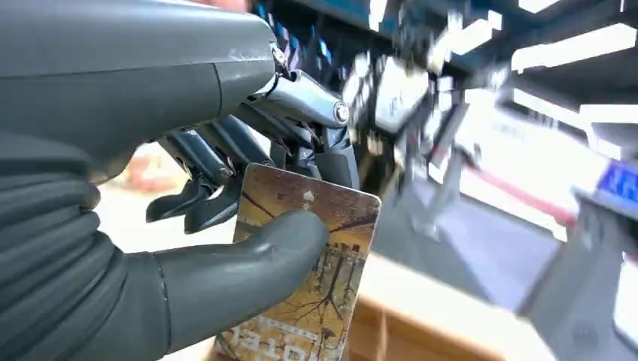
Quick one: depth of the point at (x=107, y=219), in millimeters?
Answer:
399
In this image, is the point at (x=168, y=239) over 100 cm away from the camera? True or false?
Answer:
False
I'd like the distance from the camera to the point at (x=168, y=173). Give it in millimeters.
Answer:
527
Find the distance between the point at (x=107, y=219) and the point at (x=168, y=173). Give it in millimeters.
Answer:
143
